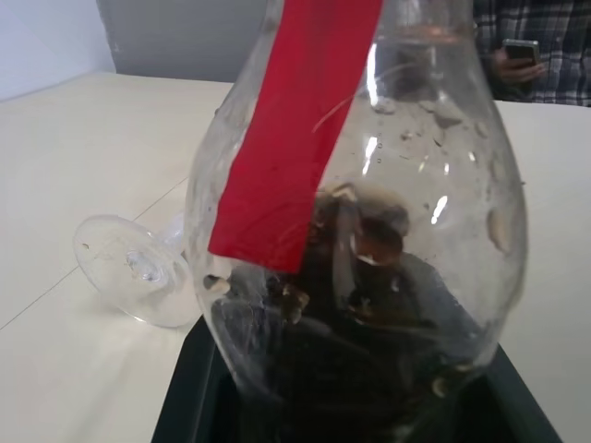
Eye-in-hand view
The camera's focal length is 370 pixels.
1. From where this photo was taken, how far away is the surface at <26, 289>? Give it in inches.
approximately 9.6 inches
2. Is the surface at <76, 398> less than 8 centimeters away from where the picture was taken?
nope
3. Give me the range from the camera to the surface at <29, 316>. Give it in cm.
approximately 22.5 centimeters
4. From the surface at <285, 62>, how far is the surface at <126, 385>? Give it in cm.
approximately 17.9 centimeters
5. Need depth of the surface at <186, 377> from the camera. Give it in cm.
approximately 6.2 centimeters
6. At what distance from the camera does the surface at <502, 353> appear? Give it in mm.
approximately 72 millimeters
